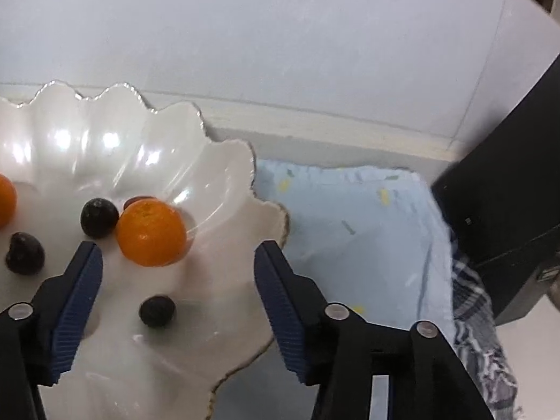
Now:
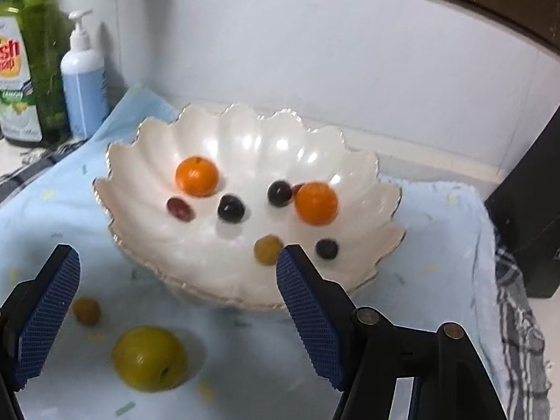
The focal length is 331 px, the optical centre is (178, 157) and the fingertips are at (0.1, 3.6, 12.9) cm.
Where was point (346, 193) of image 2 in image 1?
[203, 211]
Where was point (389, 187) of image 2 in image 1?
[273, 196]
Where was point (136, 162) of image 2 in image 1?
out of view
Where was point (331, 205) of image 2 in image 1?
[174, 235]
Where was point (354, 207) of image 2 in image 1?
[212, 236]
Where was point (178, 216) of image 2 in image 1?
out of view
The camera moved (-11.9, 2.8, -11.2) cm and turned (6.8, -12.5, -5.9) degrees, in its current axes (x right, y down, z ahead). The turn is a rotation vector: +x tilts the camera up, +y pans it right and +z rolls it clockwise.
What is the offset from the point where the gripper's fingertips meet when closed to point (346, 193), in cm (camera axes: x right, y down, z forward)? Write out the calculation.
In image 1: (203, 211)
Lens distortion: too large to triangulate
Depth by eye ≈ 31.8 cm
Right of the camera ≈ 17.8 cm
Down from the camera ≈ 3.7 cm
Offset = (right, down, depth) - fingertips = (17.8, 3.7, 31.8) - (0.1, 3.6, 12.9) = (17.7, 0.1, 18.9) cm
Between the fingers? no
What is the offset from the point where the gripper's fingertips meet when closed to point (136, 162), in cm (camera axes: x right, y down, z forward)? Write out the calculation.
In image 1: out of view, so can't triangulate
Depth by eye ≈ 34.6 cm
Right of the camera ≈ -4.5 cm
Down from the camera ≈ 0.4 cm
Offset = (right, down, depth) - fingertips = (-4.5, 0.4, 34.6) - (0.1, 3.6, 12.9) = (-4.6, -3.2, 21.7) cm
Between the fingers? no
